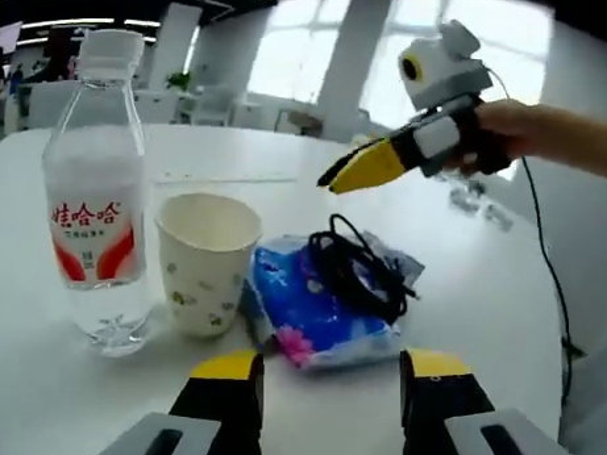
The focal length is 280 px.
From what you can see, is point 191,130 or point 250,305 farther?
point 191,130

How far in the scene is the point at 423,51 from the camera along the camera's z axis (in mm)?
188

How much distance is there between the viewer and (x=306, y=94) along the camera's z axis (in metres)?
3.225

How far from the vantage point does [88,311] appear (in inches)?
4.30

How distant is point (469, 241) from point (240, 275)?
1.810 feet

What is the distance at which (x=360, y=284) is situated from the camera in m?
0.205

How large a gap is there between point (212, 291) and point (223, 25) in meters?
6.008

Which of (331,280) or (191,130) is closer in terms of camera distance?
(331,280)

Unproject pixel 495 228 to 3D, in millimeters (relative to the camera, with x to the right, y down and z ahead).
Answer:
(636, -2, 771)

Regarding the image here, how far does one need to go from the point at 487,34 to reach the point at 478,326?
2714 millimetres

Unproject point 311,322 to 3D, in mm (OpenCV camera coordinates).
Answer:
(5, 66, 187)

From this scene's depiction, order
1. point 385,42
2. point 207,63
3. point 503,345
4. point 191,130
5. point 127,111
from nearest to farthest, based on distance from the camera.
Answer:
point 127,111
point 503,345
point 191,130
point 385,42
point 207,63

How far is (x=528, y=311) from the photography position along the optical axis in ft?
1.042

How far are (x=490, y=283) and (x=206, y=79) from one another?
5730 mm

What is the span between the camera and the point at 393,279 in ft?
0.860

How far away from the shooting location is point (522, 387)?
0.177m

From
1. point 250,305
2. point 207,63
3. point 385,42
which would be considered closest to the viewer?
point 250,305

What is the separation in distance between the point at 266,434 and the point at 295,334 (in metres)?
0.070

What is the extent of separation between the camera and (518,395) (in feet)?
0.551

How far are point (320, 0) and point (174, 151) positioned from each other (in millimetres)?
3700

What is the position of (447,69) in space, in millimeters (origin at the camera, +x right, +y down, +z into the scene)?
(115, -131, 180)

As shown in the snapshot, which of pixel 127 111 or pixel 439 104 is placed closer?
pixel 127 111

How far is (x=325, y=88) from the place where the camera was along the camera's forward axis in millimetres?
2995
